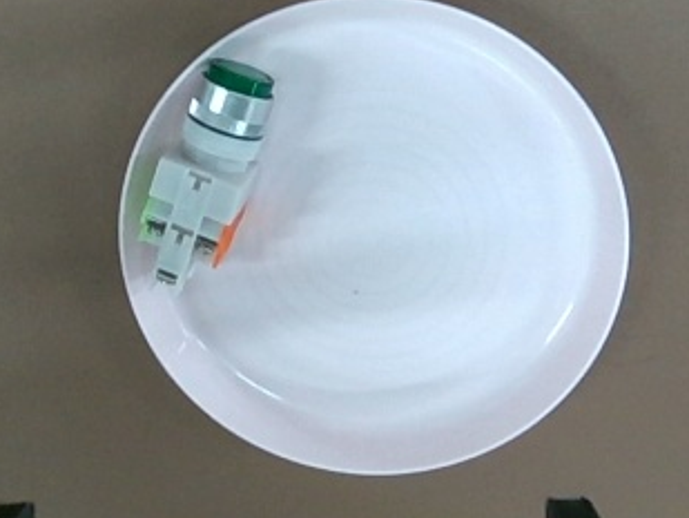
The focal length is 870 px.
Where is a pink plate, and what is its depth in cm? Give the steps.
Position in the image: (411, 311)
Opposite edges: (119, 235), (629, 235)
Apparent size = 629 − 119 = 510 px
Physical size ≈ 18.4 cm
Distance from the camera = focal length × physical size ÷ apparent size = 870 × 18.4 ÷ 510 = 31.4 cm
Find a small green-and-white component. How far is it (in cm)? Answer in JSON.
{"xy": [206, 166], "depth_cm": 29.2}
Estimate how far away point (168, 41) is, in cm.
31.3
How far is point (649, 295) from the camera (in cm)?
33.0
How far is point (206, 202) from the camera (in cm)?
29.0
